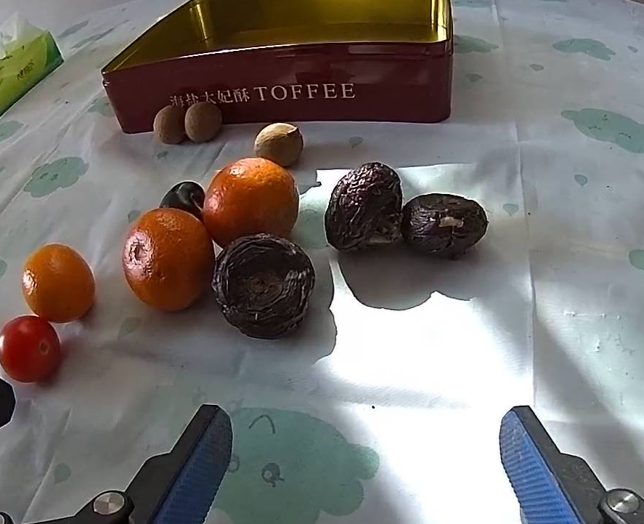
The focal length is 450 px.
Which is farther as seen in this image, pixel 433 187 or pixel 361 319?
pixel 433 187

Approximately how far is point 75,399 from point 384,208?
149mm

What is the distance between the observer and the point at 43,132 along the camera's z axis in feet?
1.112

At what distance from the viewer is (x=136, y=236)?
170mm

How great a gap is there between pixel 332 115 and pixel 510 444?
0.209m

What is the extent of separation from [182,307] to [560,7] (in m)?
0.495

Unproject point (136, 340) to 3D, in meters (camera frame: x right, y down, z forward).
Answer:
(-0.079, 0.032, 0.176)

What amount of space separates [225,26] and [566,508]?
455 millimetres

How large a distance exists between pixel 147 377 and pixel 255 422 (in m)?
0.050

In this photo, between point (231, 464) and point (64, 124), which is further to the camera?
point (64, 124)

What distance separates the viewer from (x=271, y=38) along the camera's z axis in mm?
373

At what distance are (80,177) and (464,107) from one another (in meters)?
0.255

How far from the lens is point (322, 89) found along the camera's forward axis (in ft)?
0.802

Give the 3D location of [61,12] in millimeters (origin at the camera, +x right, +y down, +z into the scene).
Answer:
(-630, -596, 810)

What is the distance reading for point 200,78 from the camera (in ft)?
0.825

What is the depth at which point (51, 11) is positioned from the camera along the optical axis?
0.814 metres

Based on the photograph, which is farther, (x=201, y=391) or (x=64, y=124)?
(x=64, y=124)

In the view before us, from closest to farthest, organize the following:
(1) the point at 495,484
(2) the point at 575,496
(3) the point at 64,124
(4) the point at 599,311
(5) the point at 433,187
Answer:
(2) the point at 575,496
(1) the point at 495,484
(4) the point at 599,311
(5) the point at 433,187
(3) the point at 64,124

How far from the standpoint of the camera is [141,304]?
18.8 centimetres

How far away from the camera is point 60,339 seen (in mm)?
182

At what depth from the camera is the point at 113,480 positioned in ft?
0.449

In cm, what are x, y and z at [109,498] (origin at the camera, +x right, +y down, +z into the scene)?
(-4.3, 4.5, 7.2)

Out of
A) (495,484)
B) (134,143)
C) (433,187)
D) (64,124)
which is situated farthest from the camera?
(64,124)
